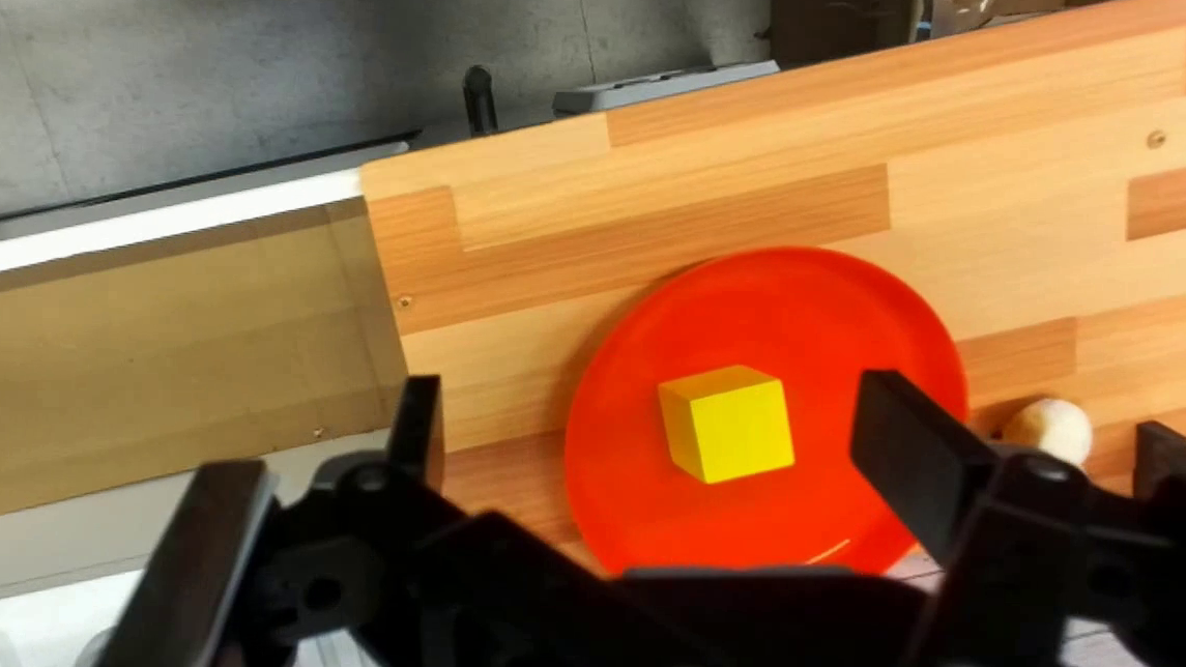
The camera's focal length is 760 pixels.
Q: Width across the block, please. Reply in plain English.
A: I'd estimate 5.7 centimetres.
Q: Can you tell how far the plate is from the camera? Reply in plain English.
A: Depth: 35.9 centimetres.
